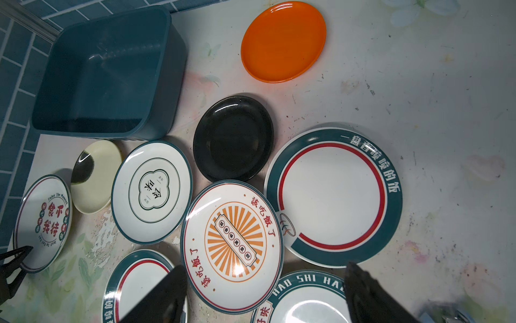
Horizontal alignment with the teal-banded plate at (332,195) requires moving which way, left or right?
A. left
B. right
Answer: B
How far in front of the end effector tip, along its axis, is the teal-banded plate at (332,195)?
A. 0.232 m
B. 0.159 m
C. 0.339 m
Answer: B
